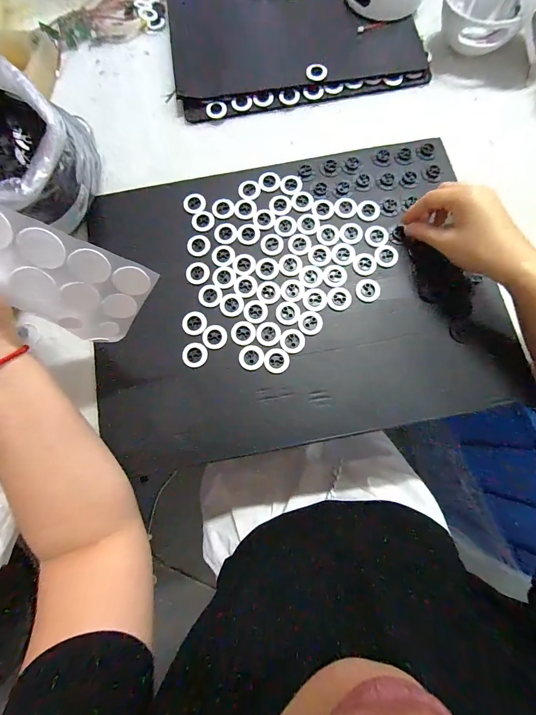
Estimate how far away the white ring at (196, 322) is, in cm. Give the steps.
Edge pixels: (181, 323), (207, 323)
Real size ≈ 3.0 cm
Apparent size = 207 - 181 = 26 px
Focal length ≈ 310 px
Depth = focal length × real size / apparent size = 310 × 3.0 / 26 = 35.8 cm
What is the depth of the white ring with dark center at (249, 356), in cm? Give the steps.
Edge pixels: (250, 345), (250, 371)
Real size ≈ 3.0 cm
Apparent size = 371 - 345 = 26 px
Depth = focal length × real size / apparent size = 310 × 3.0 / 26 = 35.8 cm
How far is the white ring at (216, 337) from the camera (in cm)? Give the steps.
Edge pixels: (202, 337), (227, 337)
Real size ≈ 3.0 cm
Apparent size = 227 - 202 = 25 px
Depth = focal length × real size / apparent size = 310 × 3.0 / 25 = 37.2 cm
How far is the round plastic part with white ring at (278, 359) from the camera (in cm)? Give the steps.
Edge pixels: (263, 361), (290, 361)
Real size ≈ 3.0 cm
Apparent size = 290 - 263 = 27 px
Depth = focal length × real size / apparent size = 310 × 3.0 / 27 = 34.4 cm
